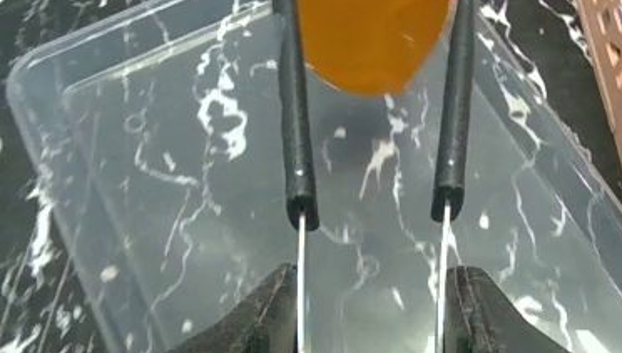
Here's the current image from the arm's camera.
1. Which one is farther, camera-wise: pixel 300,107 or pixel 372,194? Tell me briefly.
Farther: pixel 372,194
2. I want to know how far pixel 24,141 is from the camera. Tell me briefly.
Approximately 406 mm.
3. Could you check if pixel 27,44 is closer to the camera than 1000 mm? True or false?
True.
4. Camera-to-pixel 368,131 range? Answer in a sentence.
That's 391 mm.
